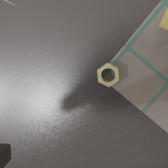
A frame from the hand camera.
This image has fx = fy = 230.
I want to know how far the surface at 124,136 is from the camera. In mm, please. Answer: 186 millimetres
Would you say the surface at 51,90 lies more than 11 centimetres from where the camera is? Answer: yes
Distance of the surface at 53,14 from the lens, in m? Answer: 0.180 metres
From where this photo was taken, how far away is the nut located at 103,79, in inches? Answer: 6.8 inches
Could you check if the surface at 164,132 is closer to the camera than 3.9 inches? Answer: no
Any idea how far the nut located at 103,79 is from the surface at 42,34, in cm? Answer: 6.1 centimetres
